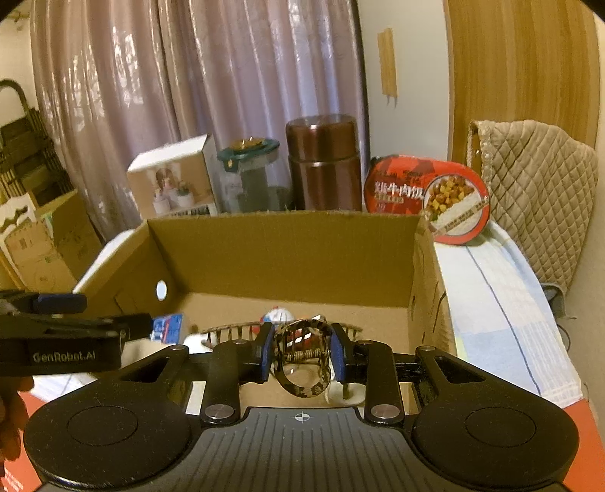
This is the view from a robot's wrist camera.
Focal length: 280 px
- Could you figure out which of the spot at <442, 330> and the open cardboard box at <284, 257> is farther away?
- the open cardboard box at <284, 257>
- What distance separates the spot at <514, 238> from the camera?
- 46.4 cm
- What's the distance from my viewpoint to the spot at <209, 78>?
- 102.1 cm
